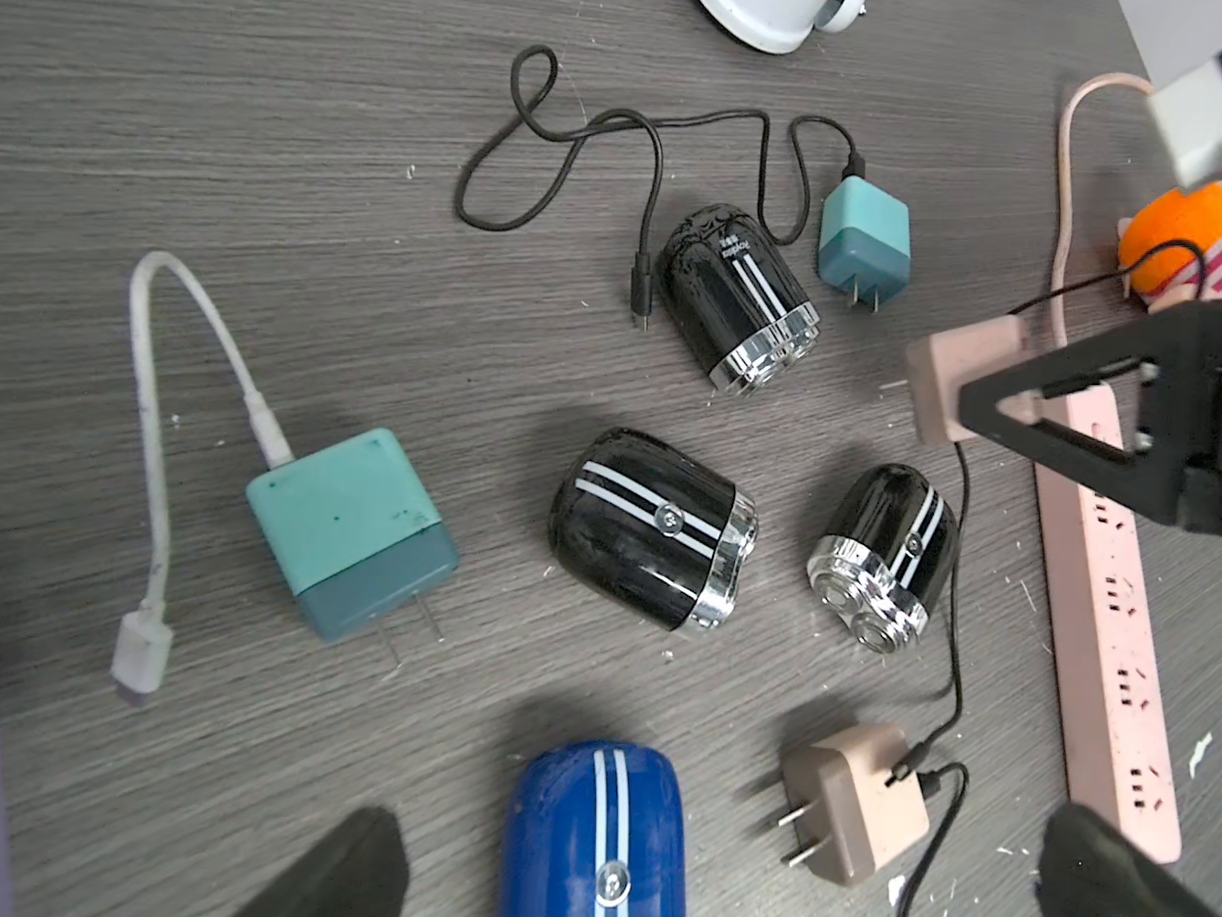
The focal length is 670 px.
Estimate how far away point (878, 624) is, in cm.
26.7
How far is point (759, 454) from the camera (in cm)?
29.3
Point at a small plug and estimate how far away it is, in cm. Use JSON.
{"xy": [141, 657], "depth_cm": 16.5}
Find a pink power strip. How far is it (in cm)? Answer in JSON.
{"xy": [1094, 570], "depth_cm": 33.8}
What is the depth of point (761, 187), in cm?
33.4
